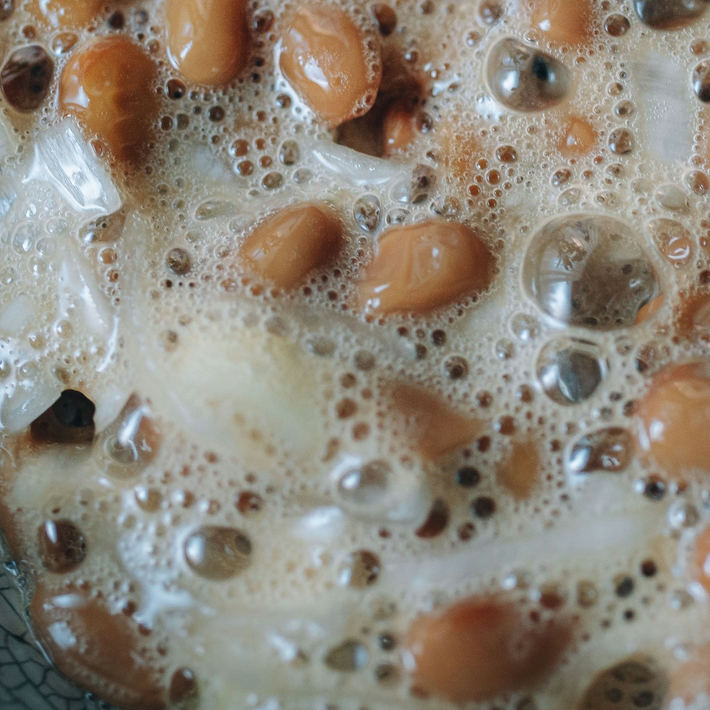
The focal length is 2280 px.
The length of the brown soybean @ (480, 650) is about 1.1 centimeters.
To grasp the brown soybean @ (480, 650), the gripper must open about 0.7 centimeters.
